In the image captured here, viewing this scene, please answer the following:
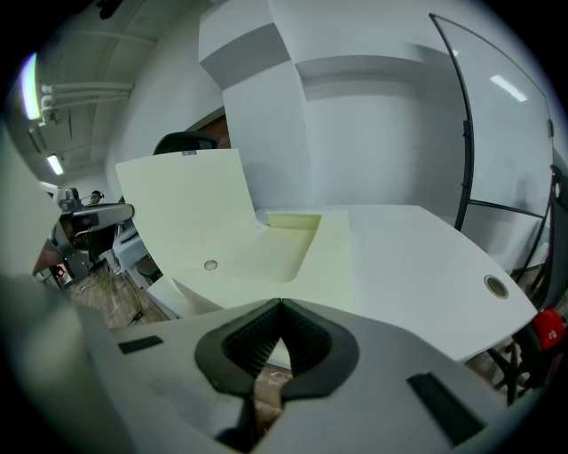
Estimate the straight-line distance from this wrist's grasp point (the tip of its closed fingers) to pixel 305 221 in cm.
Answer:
26.8

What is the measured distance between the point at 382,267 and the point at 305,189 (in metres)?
0.483

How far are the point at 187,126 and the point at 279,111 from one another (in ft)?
2.345

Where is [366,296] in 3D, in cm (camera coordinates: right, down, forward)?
(11.9, 9.6, 16.4)

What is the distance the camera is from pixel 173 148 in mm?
349

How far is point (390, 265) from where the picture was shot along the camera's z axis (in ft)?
0.674

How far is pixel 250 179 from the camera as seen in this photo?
0.669 meters

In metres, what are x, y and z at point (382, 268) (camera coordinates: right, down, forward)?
(0.178, 0.069, 0.205)

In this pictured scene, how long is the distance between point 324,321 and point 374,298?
14.4cm

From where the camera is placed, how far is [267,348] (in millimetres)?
80

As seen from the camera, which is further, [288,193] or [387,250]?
[288,193]

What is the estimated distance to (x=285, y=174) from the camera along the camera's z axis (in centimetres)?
60.3

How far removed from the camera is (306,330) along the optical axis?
71mm

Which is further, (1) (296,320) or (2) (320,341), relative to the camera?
(1) (296,320)

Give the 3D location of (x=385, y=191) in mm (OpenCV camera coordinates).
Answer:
(555, -211, 617)

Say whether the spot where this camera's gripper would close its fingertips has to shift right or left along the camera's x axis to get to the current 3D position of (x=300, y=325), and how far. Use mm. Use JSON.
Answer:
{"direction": "right", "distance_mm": 17}

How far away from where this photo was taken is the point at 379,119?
47.1cm

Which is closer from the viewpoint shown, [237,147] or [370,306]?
[370,306]

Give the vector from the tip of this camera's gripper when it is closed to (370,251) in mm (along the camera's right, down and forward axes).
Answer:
(191, -8, 149)

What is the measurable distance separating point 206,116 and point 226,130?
0.164m

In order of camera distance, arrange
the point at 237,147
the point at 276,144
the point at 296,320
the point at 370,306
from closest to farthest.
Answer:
the point at 296,320 → the point at 370,306 → the point at 276,144 → the point at 237,147

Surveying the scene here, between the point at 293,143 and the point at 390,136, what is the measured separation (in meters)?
0.506

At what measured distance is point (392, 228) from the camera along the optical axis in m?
0.322

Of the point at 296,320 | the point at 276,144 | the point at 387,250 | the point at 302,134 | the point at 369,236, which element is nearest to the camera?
the point at 296,320

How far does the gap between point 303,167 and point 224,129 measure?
0.657m

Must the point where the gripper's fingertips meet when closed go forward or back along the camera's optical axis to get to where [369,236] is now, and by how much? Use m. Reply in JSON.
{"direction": "forward", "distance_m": 0.202}

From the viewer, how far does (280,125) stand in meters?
0.508
